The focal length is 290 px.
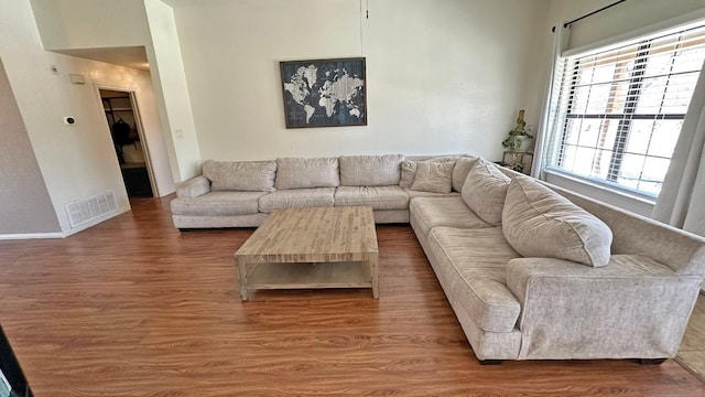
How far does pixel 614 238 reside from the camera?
5.35ft

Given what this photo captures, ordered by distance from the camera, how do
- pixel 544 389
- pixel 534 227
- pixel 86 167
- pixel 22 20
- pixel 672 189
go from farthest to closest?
pixel 86 167 > pixel 22 20 > pixel 672 189 > pixel 534 227 > pixel 544 389

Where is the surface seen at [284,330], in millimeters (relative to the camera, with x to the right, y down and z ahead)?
(-431, 837, 1855)

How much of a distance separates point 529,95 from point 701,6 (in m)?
1.82

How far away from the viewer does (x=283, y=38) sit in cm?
378

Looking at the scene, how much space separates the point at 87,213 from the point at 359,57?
409 centimetres

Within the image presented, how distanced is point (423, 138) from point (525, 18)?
1.87m

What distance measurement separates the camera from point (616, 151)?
2.79 metres

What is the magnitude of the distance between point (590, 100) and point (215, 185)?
4.44 metres

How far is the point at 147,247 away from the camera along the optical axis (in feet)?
10.4

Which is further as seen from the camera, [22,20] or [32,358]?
[22,20]

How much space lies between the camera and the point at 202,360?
1.65 m

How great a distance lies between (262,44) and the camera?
380 centimetres

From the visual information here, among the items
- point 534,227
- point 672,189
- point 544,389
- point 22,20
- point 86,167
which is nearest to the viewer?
point 544,389

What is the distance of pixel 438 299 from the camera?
6.86ft

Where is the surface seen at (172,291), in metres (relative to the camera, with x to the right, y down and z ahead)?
(-1.43, 0.74, 2.31)

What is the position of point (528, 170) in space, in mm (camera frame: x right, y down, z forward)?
(2426, -388, 4031)

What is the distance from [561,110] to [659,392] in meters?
3.07

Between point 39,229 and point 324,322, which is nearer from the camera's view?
point 324,322

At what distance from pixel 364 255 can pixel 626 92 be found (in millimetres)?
2848

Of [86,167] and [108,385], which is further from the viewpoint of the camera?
[86,167]

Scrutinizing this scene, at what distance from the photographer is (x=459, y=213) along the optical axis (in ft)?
8.82

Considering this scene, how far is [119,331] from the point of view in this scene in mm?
1905
